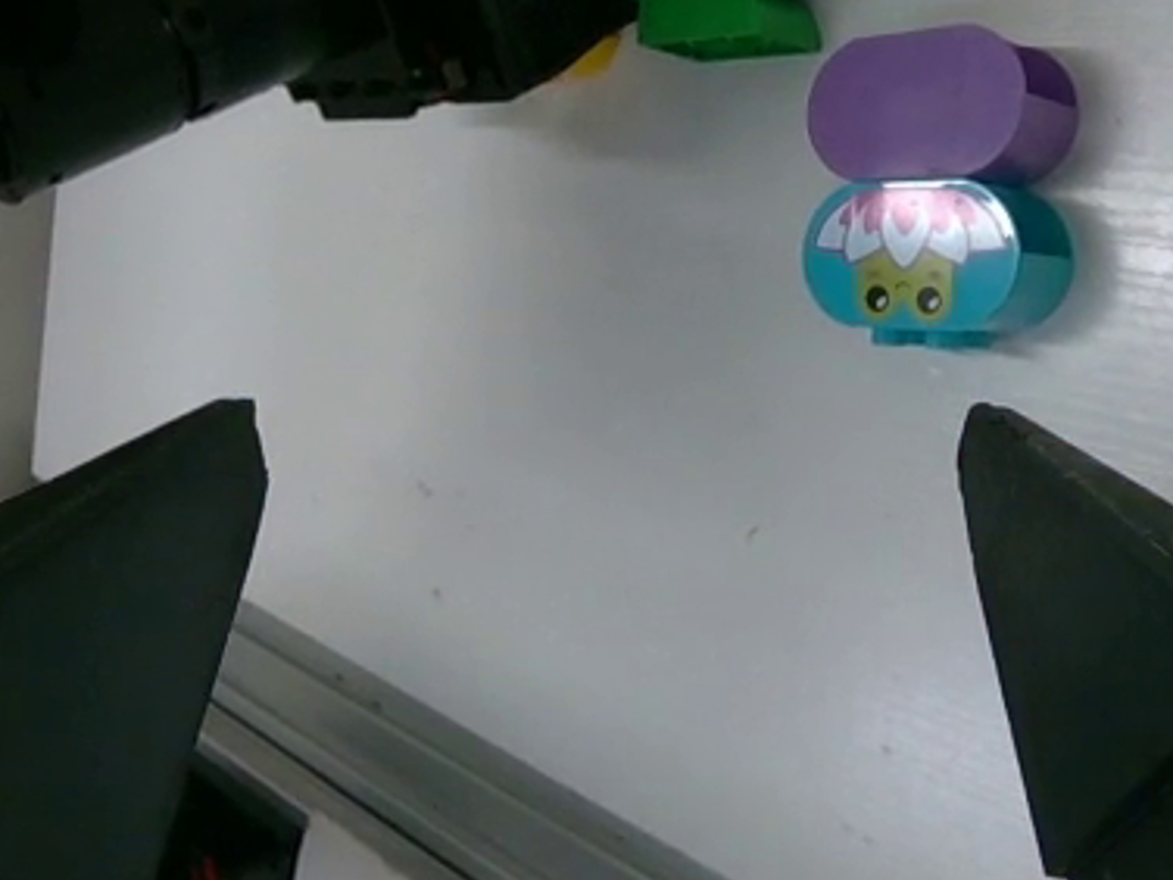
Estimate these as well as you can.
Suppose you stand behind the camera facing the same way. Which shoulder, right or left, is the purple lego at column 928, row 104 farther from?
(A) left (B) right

(A)

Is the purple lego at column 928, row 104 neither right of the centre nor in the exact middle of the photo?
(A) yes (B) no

(B)

